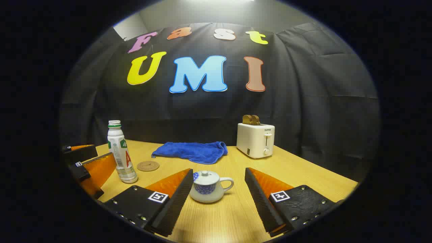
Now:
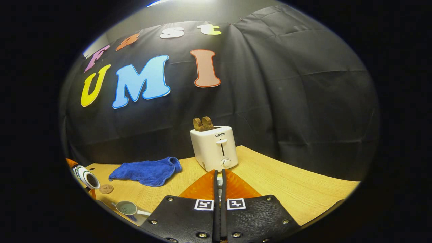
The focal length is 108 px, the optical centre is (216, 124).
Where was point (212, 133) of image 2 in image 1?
[262, 127]
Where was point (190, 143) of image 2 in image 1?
[234, 134]
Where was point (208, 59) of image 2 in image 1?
[257, 67]
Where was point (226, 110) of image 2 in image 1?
[266, 113]
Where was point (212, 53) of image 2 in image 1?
[261, 62]
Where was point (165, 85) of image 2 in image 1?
[223, 82]
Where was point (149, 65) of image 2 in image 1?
[208, 62]
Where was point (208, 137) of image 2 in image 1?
[259, 129]
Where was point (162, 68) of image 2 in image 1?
[221, 67]
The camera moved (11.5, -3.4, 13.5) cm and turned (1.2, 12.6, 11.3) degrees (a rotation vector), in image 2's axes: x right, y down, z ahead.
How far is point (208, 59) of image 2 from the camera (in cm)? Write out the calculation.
Match in image 1: (257, 67)
Lens distortion: too large to triangulate
Estimated depth ≈ 59.0 cm
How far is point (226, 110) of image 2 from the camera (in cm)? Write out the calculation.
Match in image 1: (266, 113)
Lens distortion: too large to triangulate
Estimated depth ≈ 65.1 cm
